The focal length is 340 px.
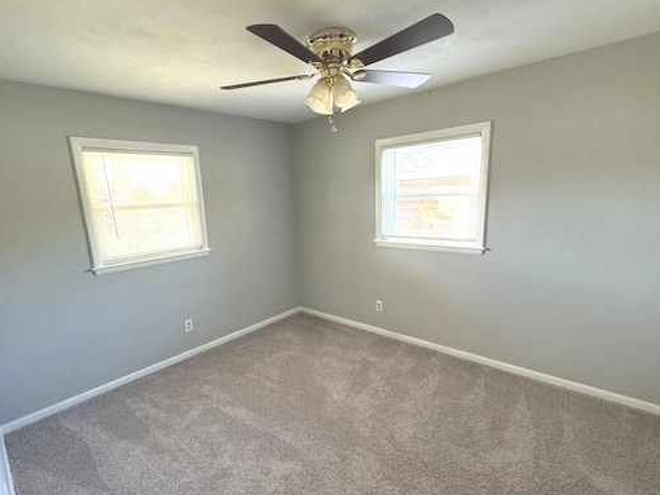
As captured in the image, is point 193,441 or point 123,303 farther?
point 123,303

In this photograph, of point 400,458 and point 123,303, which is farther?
point 123,303

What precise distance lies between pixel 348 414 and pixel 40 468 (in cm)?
196

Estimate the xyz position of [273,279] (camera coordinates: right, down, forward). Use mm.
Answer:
(-719, 413, 4104)

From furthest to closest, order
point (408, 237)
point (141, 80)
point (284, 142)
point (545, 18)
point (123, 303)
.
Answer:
1. point (284, 142)
2. point (408, 237)
3. point (123, 303)
4. point (141, 80)
5. point (545, 18)

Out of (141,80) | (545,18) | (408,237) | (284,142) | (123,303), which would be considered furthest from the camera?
(284,142)

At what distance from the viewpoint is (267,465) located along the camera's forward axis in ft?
6.31

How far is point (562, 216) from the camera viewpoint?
8.51 ft

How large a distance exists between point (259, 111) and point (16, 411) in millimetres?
3195

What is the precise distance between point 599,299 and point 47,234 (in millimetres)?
4000

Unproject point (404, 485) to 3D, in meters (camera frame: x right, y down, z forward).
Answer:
(0.39, 1.30, 1.81)

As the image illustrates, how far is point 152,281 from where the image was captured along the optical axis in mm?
2930

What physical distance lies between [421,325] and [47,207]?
333 cm

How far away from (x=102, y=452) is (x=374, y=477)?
170cm

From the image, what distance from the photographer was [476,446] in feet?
6.89

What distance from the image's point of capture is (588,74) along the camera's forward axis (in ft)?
7.90

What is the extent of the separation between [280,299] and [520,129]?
9.81ft

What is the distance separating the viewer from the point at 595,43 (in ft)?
7.55

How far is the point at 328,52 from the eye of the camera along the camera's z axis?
6.18ft

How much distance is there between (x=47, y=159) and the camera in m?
2.28

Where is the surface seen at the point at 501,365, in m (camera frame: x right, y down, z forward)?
(1.46, 1.03, 2.99)

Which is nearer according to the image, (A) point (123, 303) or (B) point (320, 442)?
(B) point (320, 442)

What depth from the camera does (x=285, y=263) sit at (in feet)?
13.9
